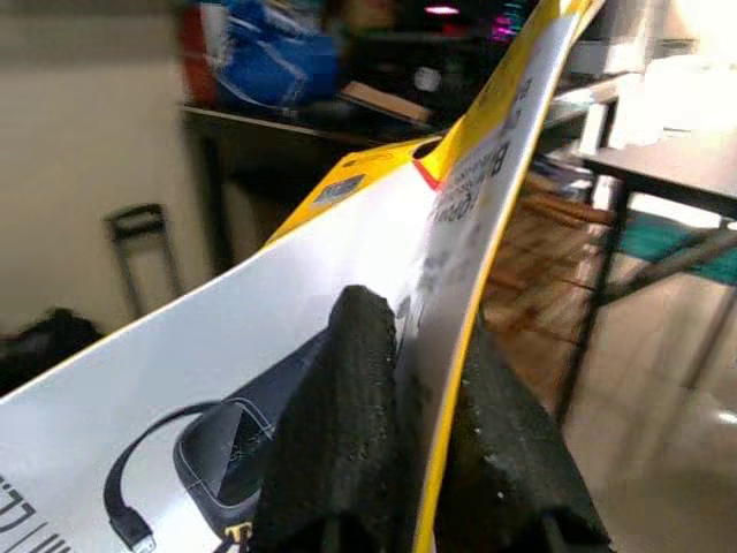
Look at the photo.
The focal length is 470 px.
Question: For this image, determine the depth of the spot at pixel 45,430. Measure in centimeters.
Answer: ~9.2 centimeters.

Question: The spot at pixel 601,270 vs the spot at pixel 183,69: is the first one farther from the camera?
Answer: No.

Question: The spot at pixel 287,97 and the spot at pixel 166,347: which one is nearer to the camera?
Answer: The spot at pixel 166,347.

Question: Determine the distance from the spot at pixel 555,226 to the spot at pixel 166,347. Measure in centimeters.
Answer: ~99.3 centimeters.

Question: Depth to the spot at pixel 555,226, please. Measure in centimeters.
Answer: ~98.6 centimeters.

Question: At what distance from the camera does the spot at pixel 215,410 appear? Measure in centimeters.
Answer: ~11.0 centimeters.

